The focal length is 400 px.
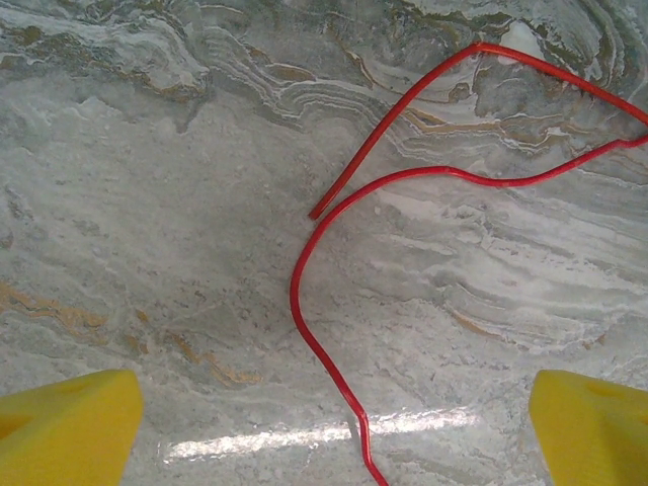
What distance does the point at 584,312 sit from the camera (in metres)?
0.167

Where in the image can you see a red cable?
[322,354]

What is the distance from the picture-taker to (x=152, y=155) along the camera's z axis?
0.424 feet

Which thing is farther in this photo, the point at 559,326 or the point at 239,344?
the point at 559,326

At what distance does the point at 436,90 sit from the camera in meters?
0.150

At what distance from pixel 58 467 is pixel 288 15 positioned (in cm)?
14.1

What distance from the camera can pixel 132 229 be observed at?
129 millimetres

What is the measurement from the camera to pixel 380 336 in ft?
0.485

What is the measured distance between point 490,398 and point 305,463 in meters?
0.077

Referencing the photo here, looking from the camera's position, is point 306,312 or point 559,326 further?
point 559,326

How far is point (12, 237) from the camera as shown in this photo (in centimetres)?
12.1

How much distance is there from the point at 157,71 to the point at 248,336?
0.306ft

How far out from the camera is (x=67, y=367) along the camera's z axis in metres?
0.125

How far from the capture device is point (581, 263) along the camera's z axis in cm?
16.6

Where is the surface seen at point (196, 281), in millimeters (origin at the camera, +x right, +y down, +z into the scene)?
(-44, 13, 133)

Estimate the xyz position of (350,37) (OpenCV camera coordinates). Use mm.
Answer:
(8, -74, 142)

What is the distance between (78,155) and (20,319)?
2.13 inches

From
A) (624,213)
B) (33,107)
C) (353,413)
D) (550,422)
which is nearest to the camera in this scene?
(550,422)
